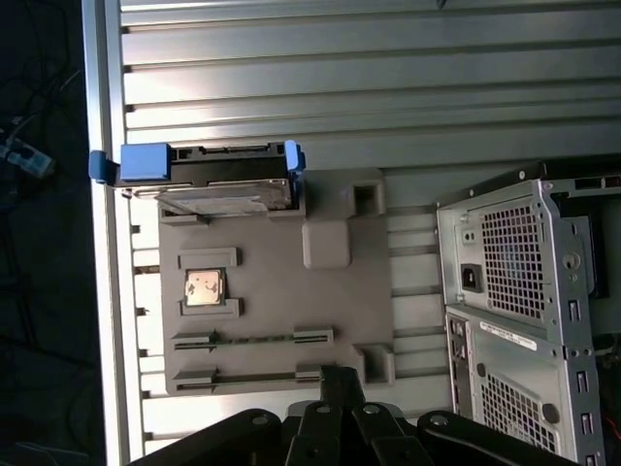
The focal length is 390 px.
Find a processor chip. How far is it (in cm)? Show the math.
Location: (204, 283)
Opposite edges: (185, 287), (223, 287)
Size in the image = 223 - 185 = 38 px
True size ≈ 3.5 cm
Distance = focal length · true size / size in the image = 390 · 3.5 / 38 = 35.9 cm
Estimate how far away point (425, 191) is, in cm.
38.0
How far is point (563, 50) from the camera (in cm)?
38.9
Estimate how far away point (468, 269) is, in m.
0.341
